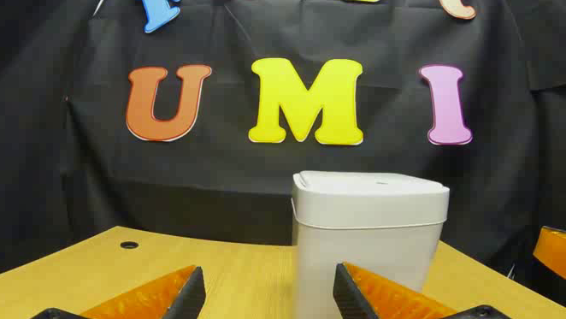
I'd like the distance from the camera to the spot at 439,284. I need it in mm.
Roughly 471 millimetres
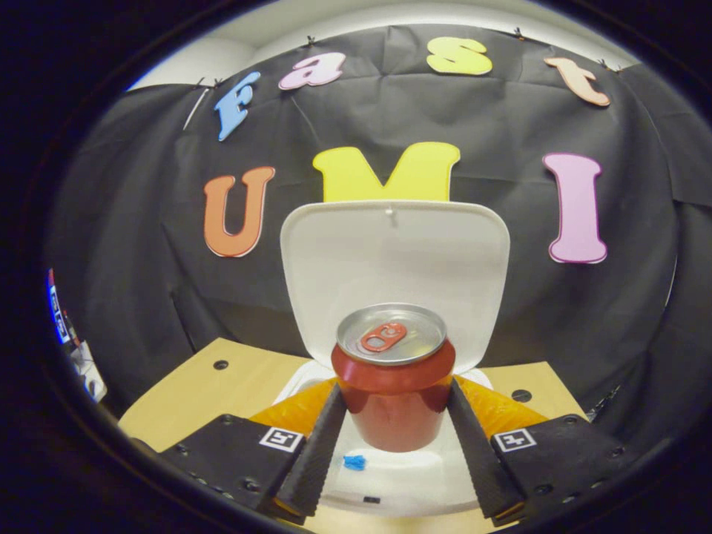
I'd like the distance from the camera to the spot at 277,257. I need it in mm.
Roughly 634 millimetres
